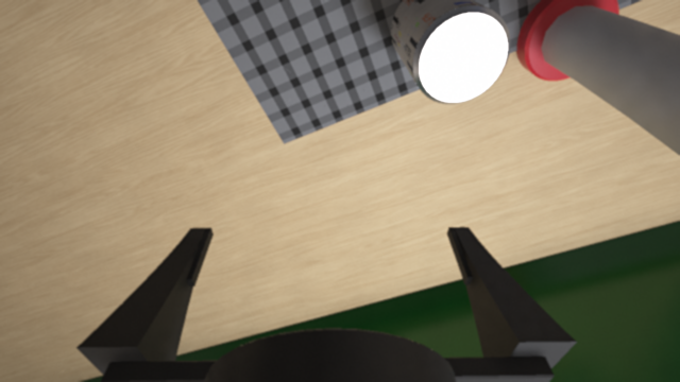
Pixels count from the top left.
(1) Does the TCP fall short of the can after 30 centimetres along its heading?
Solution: no
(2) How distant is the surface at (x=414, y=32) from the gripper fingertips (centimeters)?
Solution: 19.5 centimetres
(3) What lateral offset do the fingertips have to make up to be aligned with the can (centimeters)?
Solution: right by 8.9 centimetres
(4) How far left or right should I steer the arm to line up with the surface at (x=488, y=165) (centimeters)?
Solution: right by 20.9 centimetres
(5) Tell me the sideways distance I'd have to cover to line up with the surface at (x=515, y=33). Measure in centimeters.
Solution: right by 19.2 centimetres
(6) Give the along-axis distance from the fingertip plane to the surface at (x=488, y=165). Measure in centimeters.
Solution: 27.1 centimetres
